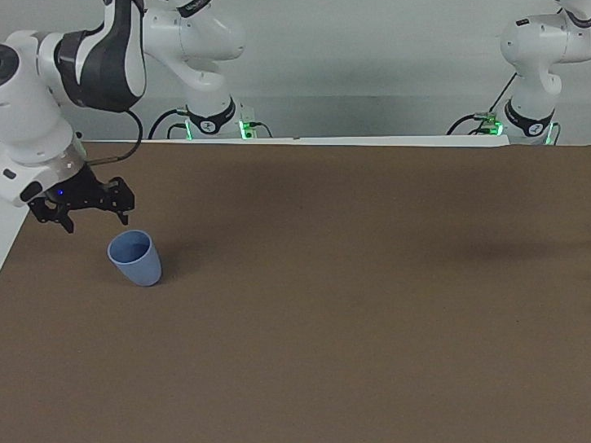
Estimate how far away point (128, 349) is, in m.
0.92
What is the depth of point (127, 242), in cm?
96.9
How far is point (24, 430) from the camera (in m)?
0.84
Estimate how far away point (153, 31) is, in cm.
107.9
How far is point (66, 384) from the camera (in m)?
0.88
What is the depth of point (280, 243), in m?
1.07
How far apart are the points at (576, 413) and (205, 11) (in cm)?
106.3
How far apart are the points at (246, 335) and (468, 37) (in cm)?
128.6
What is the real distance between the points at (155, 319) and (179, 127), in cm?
60.5
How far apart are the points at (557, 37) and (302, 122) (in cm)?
109.9
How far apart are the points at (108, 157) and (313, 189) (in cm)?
50.4
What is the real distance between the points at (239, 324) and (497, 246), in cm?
55.8
